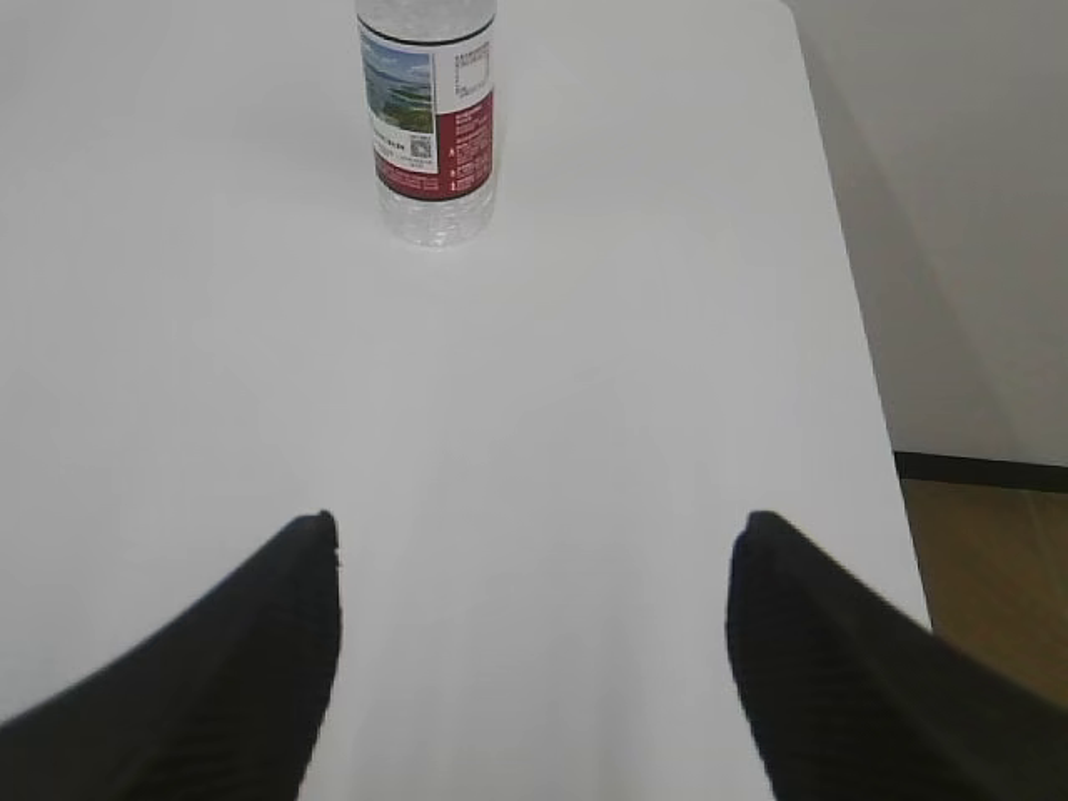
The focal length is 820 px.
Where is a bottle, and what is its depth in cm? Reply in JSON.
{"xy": [428, 65], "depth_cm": 36.4}
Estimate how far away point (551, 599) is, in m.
0.329
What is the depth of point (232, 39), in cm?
55.6
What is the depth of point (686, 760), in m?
0.294
